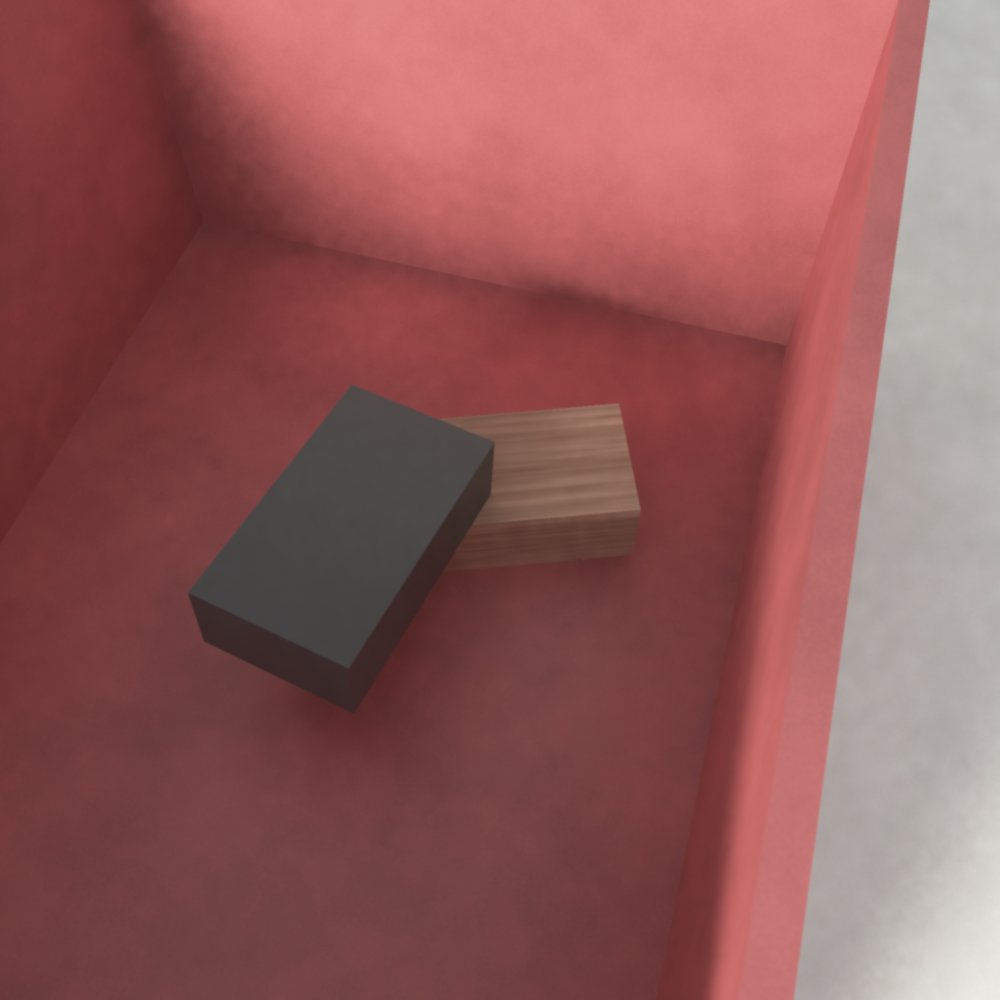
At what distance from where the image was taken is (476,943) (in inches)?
13.70

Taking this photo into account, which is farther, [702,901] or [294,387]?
[294,387]

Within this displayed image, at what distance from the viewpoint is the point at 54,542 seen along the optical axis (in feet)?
1.410

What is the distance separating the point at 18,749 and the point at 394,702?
13.3cm

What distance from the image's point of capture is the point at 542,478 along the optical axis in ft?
1.330

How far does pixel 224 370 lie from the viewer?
1.564ft

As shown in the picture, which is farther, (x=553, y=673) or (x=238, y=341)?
(x=238, y=341)

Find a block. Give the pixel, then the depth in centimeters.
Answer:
[345,546], 34.8 centimeters

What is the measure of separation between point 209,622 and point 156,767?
7.1 centimetres

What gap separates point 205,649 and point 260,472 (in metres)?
0.080

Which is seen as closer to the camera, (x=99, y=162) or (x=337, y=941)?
(x=337, y=941)

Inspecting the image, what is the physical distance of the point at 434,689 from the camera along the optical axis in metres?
0.395

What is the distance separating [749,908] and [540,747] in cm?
18.9

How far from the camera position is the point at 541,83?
40.8 centimetres

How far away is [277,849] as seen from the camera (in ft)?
1.196

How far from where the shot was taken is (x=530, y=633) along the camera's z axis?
0.407m

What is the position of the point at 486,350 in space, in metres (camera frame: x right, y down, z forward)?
(-0.006, -0.066, 0.482)

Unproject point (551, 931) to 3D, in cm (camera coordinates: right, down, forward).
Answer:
(1.7, 13.8, 35.0)
